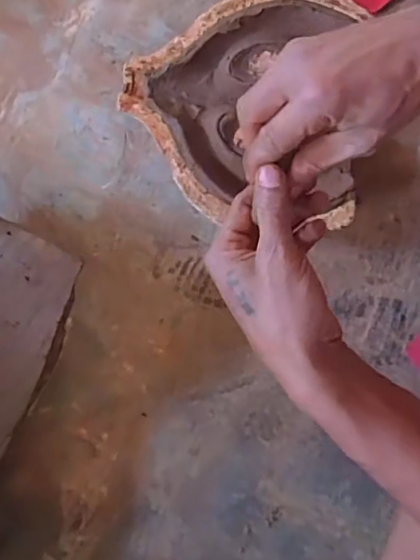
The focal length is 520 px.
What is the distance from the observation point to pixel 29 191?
575 mm

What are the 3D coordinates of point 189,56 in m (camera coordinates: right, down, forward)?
(-0.023, -0.245, 0.524)

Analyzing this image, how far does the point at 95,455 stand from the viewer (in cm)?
58.4

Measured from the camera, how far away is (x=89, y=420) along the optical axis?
1.912 feet

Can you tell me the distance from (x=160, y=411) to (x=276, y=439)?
0.12 metres

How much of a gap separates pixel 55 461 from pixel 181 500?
5.26 inches

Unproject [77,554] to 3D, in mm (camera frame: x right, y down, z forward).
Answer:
(-135, 256, 583)

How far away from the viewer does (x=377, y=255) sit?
597 millimetres

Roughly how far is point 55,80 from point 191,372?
1.208 ft

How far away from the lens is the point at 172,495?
59.0 cm

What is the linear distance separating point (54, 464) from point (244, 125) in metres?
0.41

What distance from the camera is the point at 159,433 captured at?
1.927 feet

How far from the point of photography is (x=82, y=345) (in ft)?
1.89

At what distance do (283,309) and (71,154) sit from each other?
359 mm

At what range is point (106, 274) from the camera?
1.913 feet

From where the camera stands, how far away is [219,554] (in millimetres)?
595

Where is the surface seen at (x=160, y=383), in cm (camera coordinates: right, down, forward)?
(-5.7, 9.9, 58.6)

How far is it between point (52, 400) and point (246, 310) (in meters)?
0.31
